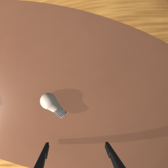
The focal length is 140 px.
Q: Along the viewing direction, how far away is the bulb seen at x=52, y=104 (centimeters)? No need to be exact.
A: 15 centimeters
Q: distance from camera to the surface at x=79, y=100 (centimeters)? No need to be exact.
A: 17 centimeters
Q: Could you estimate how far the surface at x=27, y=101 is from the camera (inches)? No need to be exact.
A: 7 inches
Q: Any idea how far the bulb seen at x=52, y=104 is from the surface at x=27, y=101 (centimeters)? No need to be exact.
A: 4 centimeters
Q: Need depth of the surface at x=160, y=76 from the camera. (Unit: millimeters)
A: 179 millimeters
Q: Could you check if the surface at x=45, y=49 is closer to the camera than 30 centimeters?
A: Yes
